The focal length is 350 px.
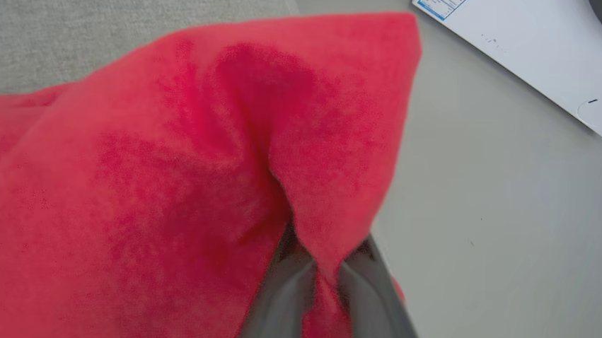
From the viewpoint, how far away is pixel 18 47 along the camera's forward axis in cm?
15.6

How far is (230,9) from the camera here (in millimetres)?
205

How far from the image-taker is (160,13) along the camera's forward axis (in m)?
0.18

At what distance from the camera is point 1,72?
0.15 meters

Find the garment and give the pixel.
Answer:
[117,221]

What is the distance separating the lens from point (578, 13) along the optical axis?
1.699 ft

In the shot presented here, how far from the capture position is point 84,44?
0.17m

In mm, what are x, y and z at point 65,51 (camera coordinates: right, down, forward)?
(-106, -53, 162)

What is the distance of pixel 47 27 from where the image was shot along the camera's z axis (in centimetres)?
16.3

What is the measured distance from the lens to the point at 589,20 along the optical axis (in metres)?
0.52

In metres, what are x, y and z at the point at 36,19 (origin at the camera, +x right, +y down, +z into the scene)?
(-0.120, -0.068, 0.162)
